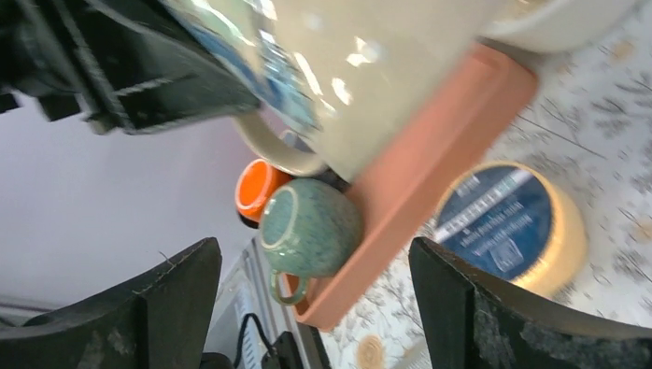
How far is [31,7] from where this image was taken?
187 mm

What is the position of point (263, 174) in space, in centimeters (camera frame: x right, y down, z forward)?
(-7.8, -1.2, 50.2)

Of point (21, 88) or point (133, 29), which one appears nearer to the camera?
point (133, 29)

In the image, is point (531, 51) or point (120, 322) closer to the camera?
point (120, 322)

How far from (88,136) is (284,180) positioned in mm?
273

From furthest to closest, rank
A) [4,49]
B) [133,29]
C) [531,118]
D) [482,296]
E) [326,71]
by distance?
[531,118]
[4,49]
[133,29]
[326,71]
[482,296]

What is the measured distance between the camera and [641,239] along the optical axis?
25.9cm

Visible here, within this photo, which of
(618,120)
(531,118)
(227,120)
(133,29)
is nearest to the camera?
(133,29)

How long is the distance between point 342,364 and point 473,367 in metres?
0.370

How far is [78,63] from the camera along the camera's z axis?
202 mm

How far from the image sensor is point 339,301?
43.8 cm

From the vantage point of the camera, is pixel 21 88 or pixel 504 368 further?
pixel 21 88

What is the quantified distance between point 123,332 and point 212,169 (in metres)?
0.551

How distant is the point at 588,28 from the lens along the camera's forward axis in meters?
0.309

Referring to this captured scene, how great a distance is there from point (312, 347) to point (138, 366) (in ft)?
1.447

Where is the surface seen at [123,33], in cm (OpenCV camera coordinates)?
(-10.0, -7.5, 19.8)

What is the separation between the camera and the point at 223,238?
0.683 metres

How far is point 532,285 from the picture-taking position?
271 millimetres

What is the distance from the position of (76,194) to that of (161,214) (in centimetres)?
11.9

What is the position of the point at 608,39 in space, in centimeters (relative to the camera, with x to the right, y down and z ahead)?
(22.1, -11.3, 32.2)

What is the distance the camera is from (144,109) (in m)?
0.213

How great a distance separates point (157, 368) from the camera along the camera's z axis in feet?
0.300

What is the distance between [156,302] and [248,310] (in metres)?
0.563
